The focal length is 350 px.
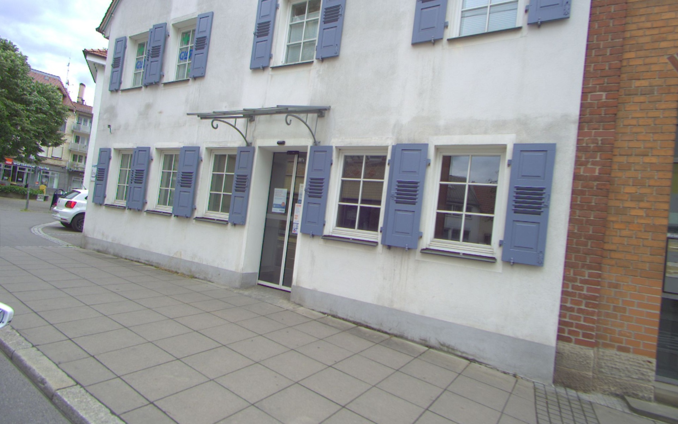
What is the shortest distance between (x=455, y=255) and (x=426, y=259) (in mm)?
361

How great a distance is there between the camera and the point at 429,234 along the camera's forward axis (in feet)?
15.4

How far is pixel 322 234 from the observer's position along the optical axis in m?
5.29

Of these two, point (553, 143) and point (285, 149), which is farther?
point (285, 149)

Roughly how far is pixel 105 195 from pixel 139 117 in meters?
2.04

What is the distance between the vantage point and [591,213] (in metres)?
3.81

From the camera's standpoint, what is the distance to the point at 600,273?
3747 millimetres

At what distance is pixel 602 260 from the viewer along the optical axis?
12.2ft

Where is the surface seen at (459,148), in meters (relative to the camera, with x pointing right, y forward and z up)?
(1.56, 4.58, 0.93)

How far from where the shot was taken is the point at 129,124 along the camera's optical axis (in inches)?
322

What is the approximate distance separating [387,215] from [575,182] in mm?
2183

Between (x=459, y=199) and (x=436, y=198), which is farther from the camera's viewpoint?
(x=459, y=199)

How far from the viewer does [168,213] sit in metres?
7.47

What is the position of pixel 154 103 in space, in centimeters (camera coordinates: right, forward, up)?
(-413, 775, 253)

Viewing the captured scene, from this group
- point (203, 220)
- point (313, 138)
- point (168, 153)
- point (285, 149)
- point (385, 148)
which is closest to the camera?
point (385, 148)

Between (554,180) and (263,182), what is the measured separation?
451 cm

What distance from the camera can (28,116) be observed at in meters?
31.0

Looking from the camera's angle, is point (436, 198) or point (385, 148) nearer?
point (436, 198)

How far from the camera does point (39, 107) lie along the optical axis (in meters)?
32.4

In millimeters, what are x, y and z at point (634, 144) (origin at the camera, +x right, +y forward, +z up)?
(3203, 3794, 806)

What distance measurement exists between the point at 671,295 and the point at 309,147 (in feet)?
15.9

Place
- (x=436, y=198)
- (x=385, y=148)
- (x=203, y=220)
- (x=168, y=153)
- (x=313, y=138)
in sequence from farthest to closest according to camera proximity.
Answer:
1. (x=168, y=153)
2. (x=203, y=220)
3. (x=313, y=138)
4. (x=385, y=148)
5. (x=436, y=198)

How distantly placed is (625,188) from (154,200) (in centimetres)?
821
